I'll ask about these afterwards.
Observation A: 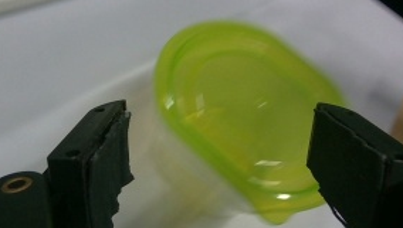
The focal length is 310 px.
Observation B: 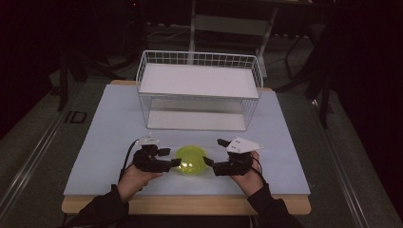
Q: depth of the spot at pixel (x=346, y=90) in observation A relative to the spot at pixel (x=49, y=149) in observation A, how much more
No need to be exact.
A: Estimated 140mm.
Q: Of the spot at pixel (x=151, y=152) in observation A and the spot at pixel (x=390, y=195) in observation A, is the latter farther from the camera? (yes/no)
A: no
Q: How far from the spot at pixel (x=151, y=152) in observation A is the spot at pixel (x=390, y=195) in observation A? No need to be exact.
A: Somewhere around 131mm.
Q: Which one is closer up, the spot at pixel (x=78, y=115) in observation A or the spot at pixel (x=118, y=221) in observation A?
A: The nearer one is the spot at pixel (x=118, y=221) in observation A.
